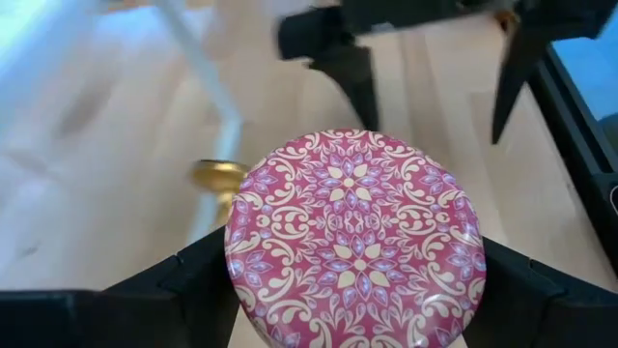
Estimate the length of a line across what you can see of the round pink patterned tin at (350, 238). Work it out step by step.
True size ≈ 6.0 cm
Opposite edges: (225, 239), (481, 237)
Apparent size = sqrt((481 - 225)^2 + (239 - 237)^2) = 256 px
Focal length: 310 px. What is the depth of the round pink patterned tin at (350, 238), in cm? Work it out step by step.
Distance from the camera = focal length * true size / apparent size = 310 * 6.0 / 256 = 7.3 cm
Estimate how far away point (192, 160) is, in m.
0.277
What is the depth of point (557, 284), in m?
0.062
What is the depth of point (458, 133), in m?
0.240
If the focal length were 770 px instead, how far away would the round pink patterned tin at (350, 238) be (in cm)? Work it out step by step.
Distance from the camera = focal length * true size / apparent size = 770 * 6.0 / 256 = 18.0 cm
